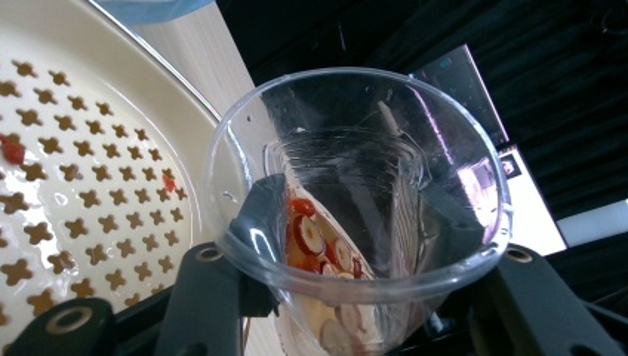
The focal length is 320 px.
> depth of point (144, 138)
Close to 0.154 m.
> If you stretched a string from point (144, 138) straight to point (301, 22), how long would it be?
My estimate is 1.633 m.
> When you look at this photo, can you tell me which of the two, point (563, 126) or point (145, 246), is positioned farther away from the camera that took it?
Point (563, 126), by depth.
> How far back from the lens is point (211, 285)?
Point (211, 285) sits about 0.063 m away.
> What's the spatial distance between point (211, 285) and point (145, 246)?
roughly 0.082 m
